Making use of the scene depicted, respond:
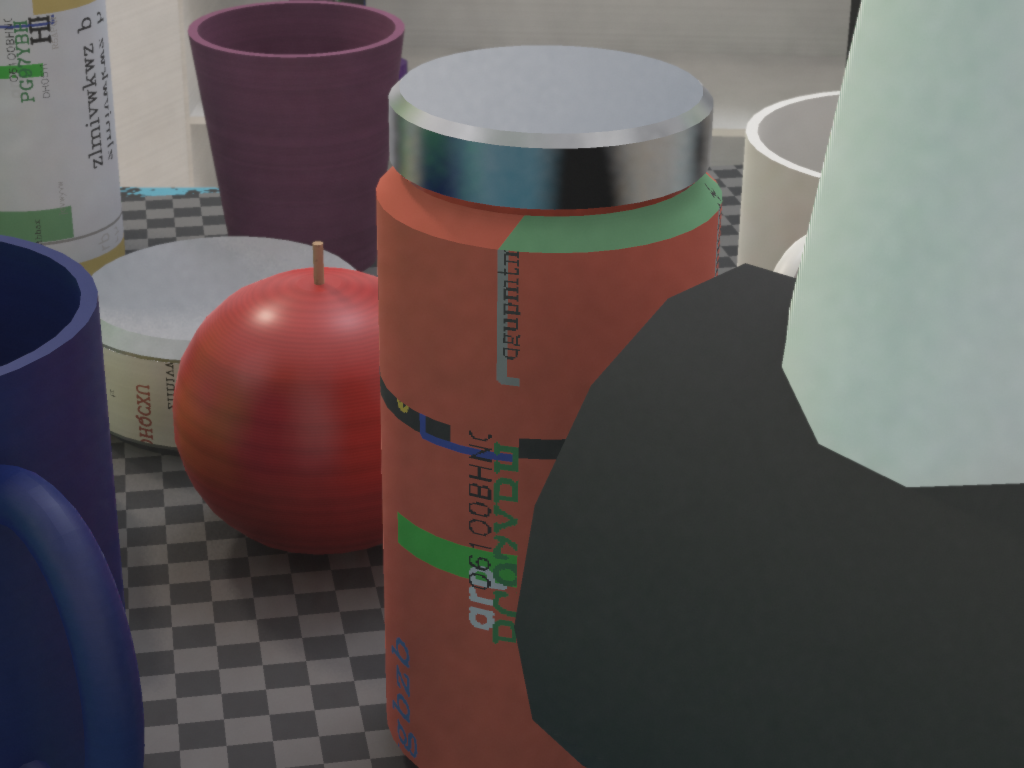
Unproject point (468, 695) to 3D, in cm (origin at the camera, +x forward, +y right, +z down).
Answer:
(38.0, -0.8, 6.1)

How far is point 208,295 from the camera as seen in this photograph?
21.45 inches

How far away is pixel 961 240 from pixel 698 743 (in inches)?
2.96

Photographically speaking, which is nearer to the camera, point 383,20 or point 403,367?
point 403,367

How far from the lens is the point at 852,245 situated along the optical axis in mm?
251

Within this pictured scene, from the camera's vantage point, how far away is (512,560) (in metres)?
0.364

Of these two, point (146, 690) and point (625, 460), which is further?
point (146, 690)

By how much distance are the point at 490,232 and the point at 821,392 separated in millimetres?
100

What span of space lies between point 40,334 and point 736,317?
165mm

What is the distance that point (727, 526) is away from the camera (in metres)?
0.255

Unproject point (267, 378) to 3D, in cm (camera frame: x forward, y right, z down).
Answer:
(44.8, -5.6, -0.1)

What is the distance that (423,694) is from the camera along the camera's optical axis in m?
0.388

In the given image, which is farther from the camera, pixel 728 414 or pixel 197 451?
pixel 197 451

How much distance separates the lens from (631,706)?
10.52 inches

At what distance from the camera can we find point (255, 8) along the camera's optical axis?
658 millimetres

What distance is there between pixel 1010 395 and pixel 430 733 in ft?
0.602

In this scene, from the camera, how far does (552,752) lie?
0.382 m
